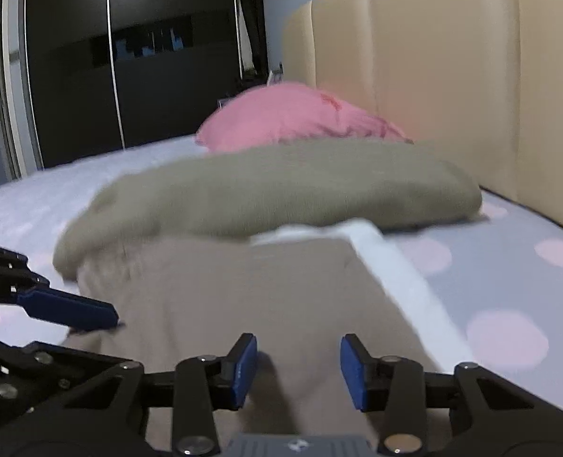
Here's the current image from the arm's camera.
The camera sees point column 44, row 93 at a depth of 204 cm.
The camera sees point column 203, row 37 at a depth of 220 cm.
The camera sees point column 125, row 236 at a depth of 39 cm.
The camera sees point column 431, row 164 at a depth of 47 cm.
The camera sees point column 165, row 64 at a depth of 221 cm.
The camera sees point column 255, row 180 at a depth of 44 cm.
